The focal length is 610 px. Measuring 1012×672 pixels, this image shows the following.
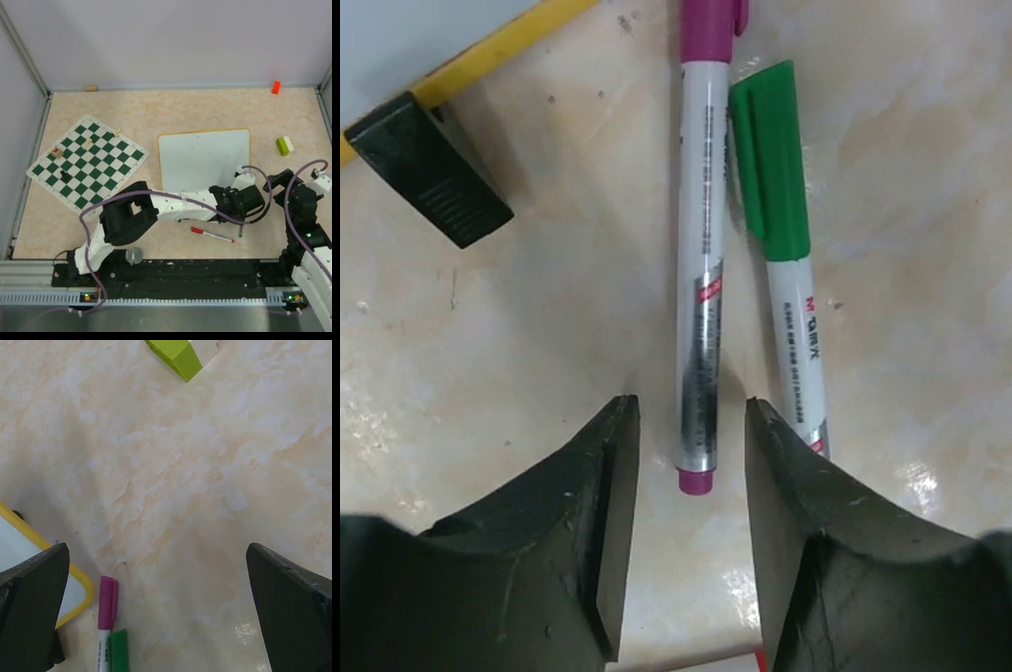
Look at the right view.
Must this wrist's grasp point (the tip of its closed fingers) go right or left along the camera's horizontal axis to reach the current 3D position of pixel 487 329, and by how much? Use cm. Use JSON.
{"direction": "left", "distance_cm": 4.7}

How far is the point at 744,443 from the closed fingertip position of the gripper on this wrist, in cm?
2.0

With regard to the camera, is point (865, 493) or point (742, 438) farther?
point (742, 438)

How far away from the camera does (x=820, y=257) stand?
14.7 cm

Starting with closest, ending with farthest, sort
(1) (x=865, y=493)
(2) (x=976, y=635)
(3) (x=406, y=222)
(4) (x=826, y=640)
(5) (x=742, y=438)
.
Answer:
(2) (x=976, y=635) < (4) (x=826, y=640) < (1) (x=865, y=493) < (3) (x=406, y=222) < (5) (x=742, y=438)

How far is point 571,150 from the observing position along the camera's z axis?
0.439 ft

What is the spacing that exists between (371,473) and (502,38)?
0.107 metres

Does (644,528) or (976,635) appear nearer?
(976,635)

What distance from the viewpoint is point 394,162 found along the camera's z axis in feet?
0.334

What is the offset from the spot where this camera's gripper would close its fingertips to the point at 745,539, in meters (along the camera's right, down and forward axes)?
(0.016, 0.037, 0.018)

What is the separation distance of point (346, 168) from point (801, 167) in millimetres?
99

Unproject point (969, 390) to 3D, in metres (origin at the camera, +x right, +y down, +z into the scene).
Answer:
(0.079, 0.015, 0.162)

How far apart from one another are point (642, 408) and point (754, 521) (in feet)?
0.135

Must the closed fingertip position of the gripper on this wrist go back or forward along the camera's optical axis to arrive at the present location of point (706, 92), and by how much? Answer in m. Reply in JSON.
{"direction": "back", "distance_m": 0.023}

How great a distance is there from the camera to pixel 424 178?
10.6cm

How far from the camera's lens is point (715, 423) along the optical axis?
150 millimetres

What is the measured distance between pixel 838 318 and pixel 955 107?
56mm

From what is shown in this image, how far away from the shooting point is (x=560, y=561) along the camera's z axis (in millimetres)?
77

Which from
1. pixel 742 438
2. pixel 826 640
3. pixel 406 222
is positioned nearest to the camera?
pixel 826 640

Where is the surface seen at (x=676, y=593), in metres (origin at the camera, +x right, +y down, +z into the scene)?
(0.000, 0.072, 0.170)

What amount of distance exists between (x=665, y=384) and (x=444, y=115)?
7.7 centimetres

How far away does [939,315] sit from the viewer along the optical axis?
15.4cm

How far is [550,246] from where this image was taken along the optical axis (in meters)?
0.139

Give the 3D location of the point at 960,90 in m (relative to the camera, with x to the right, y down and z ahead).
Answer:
(0.066, -0.057, 0.139)

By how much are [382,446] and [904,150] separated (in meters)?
0.145

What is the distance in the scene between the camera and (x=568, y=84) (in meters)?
0.130

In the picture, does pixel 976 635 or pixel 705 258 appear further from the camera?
pixel 705 258
